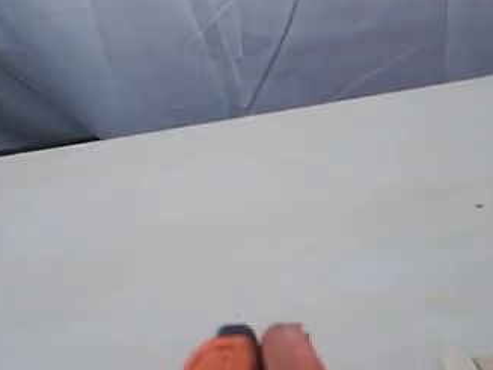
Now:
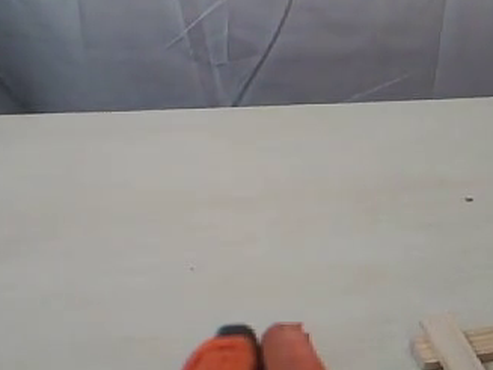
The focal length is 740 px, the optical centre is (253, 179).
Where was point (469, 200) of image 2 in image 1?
[479, 207]
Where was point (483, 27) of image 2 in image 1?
out of view
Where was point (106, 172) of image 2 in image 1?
[146, 207]
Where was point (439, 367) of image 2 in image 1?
out of view
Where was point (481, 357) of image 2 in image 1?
out of view
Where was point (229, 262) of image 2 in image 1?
[266, 299]
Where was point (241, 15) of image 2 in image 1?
[252, 13]
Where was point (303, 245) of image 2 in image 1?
[331, 273]
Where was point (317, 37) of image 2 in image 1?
[327, 23]
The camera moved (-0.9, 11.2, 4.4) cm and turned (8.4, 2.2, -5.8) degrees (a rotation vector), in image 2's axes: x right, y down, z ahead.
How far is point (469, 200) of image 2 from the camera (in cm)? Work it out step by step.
In image 1: (479, 207)
Lens distortion: small
Without the rotation = (479, 207) rotated by (-8.4, -2.2, 5.8) degrees = (443, 338)
Shift in y = 338 − 200 = 138 px
Pixels from centre = 338 − 179 = 159 px
Depth = (focal length × move down − pixels from centre × move ahead) / shift = (740 × 11.2 − 159 × 4.4) / 138 = (8288 − 699.6) / 138 = 7588.4 / 138 = 55.0 cm
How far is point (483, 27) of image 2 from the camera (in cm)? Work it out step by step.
In image 1: out of view, so can't triangulate
Depth by eye ≈ 82.4 cm
